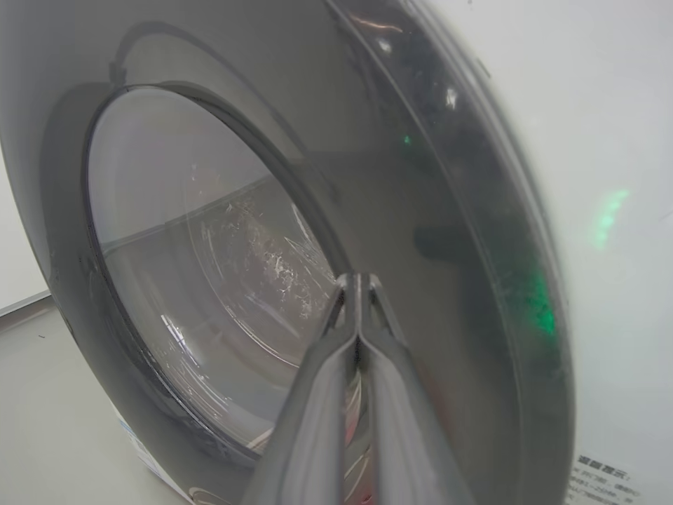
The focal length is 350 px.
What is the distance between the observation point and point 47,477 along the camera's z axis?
523 millimetres

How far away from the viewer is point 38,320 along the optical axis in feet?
3.030

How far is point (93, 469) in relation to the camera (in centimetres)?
53.9

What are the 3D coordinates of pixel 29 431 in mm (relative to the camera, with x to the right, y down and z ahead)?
(-582, 335, 605)

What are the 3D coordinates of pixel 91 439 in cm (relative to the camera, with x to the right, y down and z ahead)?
(-45.0, 34.1, 59.3)

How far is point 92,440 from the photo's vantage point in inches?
23.35

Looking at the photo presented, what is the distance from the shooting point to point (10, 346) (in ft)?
2.697

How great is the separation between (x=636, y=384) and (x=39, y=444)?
0.856 meters

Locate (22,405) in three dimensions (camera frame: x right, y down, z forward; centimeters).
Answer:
(-64.3, 31.1, 65.9)

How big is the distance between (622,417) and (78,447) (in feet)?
2.581

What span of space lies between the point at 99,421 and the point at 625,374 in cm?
81.2

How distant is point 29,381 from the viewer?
2.375 feet

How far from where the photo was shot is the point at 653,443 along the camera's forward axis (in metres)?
0.121

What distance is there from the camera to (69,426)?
0.620 metres

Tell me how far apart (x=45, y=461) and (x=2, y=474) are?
0.065 m

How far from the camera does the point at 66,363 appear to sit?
77.5 cm
